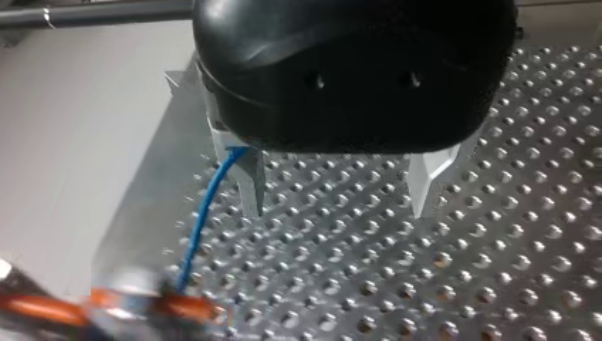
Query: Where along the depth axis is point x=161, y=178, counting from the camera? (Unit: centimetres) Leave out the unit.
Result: 30.9
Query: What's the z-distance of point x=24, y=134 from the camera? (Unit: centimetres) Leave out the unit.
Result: 151.3
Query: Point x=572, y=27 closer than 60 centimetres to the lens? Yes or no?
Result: yes
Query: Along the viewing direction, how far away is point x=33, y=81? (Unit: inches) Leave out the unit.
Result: 67.4
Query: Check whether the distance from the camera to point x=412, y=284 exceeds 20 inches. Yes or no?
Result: no
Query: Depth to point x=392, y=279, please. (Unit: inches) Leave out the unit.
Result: 9.2
